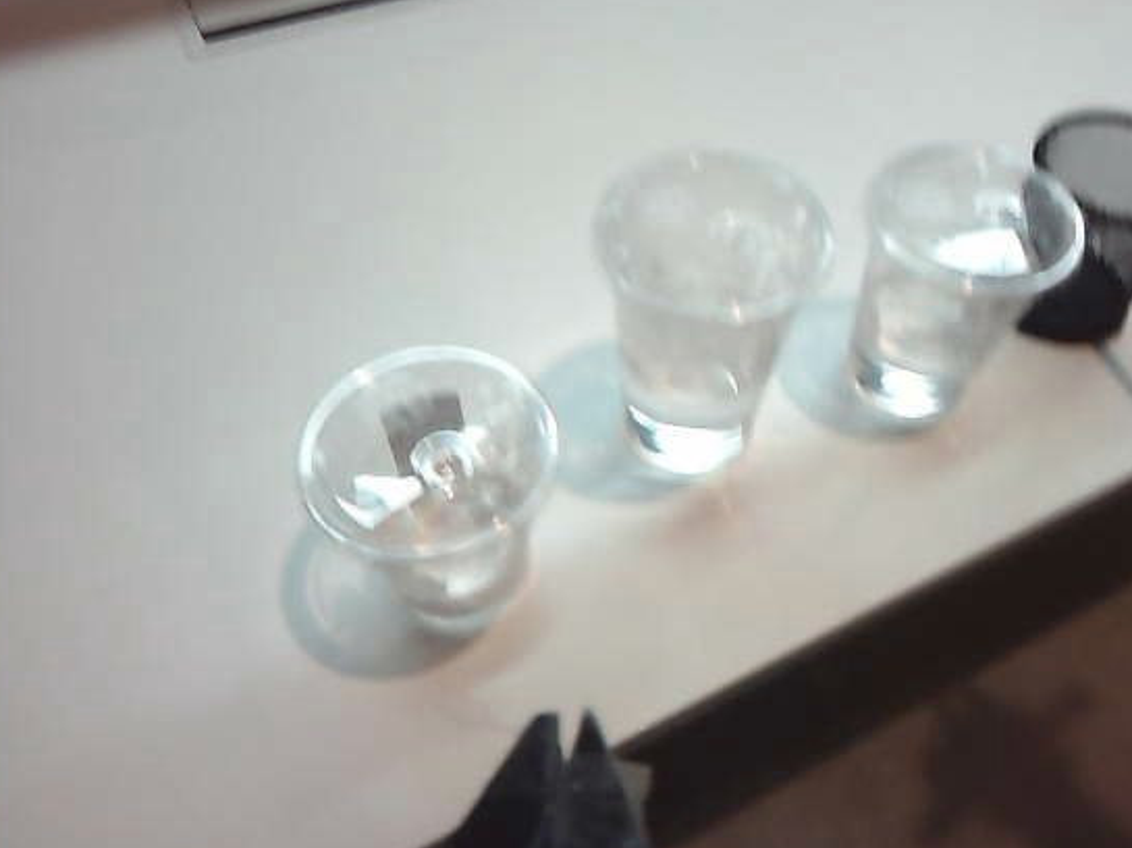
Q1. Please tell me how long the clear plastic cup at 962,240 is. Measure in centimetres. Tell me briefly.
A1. Measured end to end, the clear plastic cup at 962,240 is approximately 12.6 cm.

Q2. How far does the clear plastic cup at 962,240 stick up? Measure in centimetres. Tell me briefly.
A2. As it sits, the clear plastic cup at 962,240 is 12.3 cm tall.

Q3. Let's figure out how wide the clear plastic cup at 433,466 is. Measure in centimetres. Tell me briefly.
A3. The true width of the clear plastic cup at 433,466 is 10.2 cm.

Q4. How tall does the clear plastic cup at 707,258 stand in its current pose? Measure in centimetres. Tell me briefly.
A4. The clear plastic cup at 707,258 stands 14.7 cm high.

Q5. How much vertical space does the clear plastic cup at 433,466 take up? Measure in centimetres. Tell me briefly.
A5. The clear plastic cup at 433,466 stands 10.8 cm high.

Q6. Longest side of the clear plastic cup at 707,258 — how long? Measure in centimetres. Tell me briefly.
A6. The longest measurement of the clear plastic cup at 707,258 is around 14.0 cm.

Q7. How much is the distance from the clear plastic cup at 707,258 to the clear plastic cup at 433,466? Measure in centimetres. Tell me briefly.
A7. The clear plastic cup at 707,258 and the clear plastic cup at 433,466 are 13.4 cm apart.

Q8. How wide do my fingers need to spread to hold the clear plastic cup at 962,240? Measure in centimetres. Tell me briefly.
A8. The true width of the clear plastic cup at 962,240 is 8.2 cm.

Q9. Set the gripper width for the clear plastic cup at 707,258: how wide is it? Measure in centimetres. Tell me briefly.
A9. The width across the clear plastic cup at 707,258 works out to 8.1 cm.

